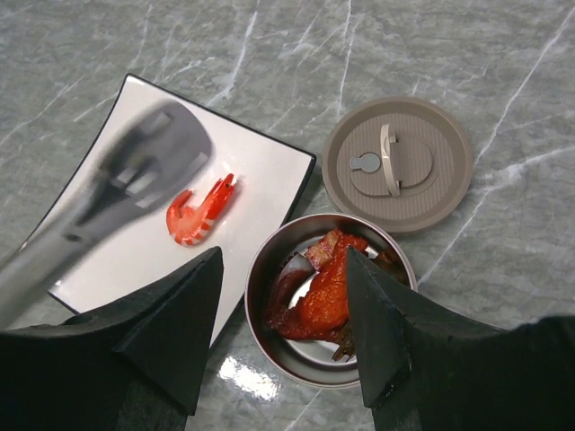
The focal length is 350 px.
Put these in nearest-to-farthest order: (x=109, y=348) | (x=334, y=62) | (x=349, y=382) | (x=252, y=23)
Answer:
1. (x=109, y=348)
2. (x=349, y=382)
3. (x=334, y=62)
4. (x=252, y=23)

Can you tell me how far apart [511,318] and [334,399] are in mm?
140

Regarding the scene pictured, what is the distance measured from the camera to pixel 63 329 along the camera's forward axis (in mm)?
66

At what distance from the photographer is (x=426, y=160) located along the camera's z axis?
0.272m

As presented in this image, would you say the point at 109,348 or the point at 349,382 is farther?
the point at 349,382

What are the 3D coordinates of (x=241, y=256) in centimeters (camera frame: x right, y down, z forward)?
(-4.3, 3.5, 28.6)

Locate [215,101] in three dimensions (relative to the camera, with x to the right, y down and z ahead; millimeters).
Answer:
(-78, -111, 347)

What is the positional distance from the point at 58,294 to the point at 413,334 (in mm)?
340

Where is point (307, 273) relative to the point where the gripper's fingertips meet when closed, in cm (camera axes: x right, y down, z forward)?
(1.5, 2.6, 11.3)

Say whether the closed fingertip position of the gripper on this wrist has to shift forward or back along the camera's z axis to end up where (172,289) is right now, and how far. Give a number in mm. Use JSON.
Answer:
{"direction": "back", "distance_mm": 53}

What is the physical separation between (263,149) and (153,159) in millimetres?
109

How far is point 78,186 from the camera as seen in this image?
336mm

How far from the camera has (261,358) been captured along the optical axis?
277mm

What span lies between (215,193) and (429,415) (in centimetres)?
25.6

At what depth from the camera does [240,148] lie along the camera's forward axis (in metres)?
0.308

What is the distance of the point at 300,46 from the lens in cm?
34.3

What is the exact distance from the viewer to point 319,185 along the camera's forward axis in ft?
0.996

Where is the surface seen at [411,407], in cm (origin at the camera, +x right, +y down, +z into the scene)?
(2.3, 3.8, 6.8)

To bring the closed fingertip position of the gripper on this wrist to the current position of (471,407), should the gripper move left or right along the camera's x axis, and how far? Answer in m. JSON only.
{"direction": "right", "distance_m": 0.030}

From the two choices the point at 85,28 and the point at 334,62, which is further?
the point at 85,28

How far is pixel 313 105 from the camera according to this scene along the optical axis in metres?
0.324

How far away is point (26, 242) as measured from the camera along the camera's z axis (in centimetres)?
34.2

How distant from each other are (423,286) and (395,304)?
198mm

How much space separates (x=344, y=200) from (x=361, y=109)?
78mm

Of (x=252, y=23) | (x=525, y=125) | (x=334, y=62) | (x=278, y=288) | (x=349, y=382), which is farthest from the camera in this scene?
(x=252, y=23)

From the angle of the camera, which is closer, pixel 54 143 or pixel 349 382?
pixel 349 382

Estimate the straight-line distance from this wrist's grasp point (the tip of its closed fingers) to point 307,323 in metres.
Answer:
0.102
